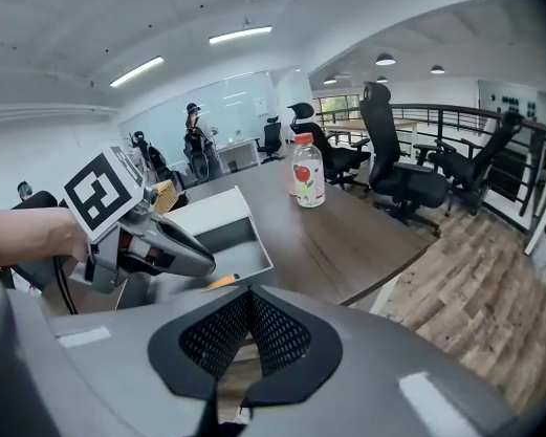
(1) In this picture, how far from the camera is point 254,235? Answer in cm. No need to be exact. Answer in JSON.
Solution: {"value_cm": 31}
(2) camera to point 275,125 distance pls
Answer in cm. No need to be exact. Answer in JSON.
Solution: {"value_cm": 341}
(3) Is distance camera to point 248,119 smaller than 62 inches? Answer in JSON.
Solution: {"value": false}
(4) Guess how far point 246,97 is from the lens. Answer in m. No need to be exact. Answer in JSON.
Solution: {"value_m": 3.24}
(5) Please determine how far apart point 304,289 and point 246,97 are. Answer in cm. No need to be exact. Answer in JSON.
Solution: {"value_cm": 434}
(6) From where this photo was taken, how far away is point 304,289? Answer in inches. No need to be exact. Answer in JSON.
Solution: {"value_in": 8}
